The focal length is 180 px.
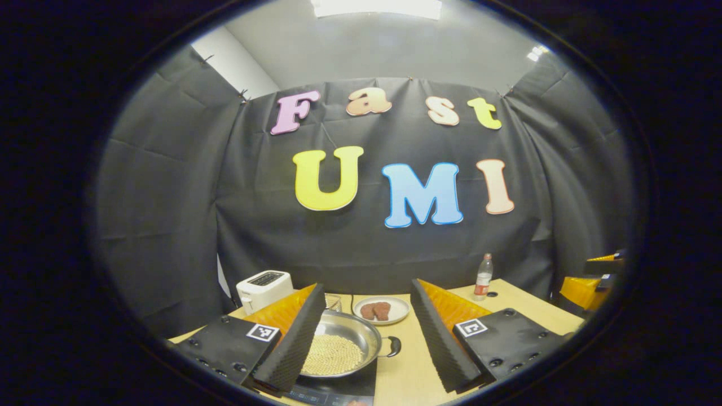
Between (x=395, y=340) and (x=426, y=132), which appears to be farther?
(x=426, y=132)

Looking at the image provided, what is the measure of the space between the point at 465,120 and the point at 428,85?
1.277ft

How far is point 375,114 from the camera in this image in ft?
2.868

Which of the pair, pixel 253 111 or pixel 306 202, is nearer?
pixel 306 202

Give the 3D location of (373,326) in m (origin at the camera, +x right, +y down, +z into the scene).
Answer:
(0.030, 0.312, 0.324)

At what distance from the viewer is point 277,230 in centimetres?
80.4

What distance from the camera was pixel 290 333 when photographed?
6.5 centimetres

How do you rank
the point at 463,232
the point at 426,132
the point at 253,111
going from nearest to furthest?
the point at 463,232, the point at 426,132, the point at 253,111

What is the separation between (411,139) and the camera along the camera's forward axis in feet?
2.740

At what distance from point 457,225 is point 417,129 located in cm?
58.8

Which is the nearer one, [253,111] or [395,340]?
[395,340]

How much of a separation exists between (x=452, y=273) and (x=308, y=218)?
73.2cm

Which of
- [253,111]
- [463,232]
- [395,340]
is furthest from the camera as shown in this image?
[253,111]

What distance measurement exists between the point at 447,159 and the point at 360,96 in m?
0.675

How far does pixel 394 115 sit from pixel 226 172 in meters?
1.033

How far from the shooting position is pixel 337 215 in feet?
2.617

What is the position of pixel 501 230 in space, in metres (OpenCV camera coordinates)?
(0.720, 0.140, 0.706)

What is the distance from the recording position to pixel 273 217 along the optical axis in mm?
810

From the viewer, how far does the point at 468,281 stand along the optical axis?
0.691 m

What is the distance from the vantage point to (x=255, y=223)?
81.1 centimetres

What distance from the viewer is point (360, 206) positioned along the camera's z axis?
0.798 meters

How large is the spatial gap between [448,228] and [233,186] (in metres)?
1.140

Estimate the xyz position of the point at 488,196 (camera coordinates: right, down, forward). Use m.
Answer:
(0.647, -0.055, 0.749)
